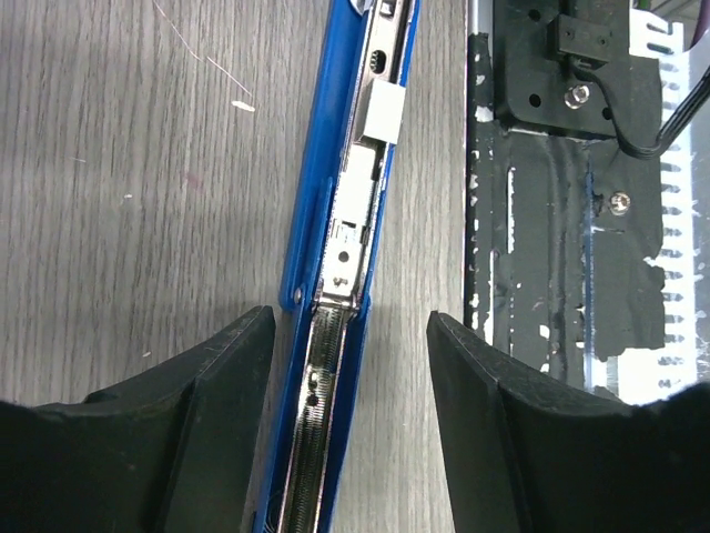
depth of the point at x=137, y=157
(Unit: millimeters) 156 mm
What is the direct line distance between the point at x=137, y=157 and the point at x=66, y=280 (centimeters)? 5 cm
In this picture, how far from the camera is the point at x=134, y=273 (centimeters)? 15 cm
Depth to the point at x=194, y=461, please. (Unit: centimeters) 8 cm
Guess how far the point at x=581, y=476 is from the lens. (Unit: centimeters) 6 cm
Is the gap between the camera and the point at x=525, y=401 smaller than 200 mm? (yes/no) yes
